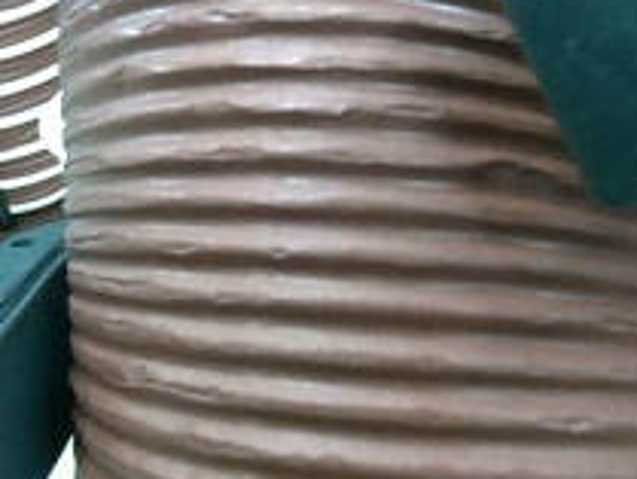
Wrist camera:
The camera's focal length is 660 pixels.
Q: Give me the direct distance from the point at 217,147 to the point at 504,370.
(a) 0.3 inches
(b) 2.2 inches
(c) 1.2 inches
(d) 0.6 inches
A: c
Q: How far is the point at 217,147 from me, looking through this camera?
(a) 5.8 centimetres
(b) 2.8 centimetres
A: a
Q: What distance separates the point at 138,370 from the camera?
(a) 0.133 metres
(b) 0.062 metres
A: b
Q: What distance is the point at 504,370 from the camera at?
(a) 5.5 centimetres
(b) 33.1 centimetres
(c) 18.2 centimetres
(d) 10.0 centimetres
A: a
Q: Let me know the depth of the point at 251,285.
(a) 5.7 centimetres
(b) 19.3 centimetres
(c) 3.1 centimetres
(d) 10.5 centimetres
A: a
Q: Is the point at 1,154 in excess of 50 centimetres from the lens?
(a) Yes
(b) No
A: b
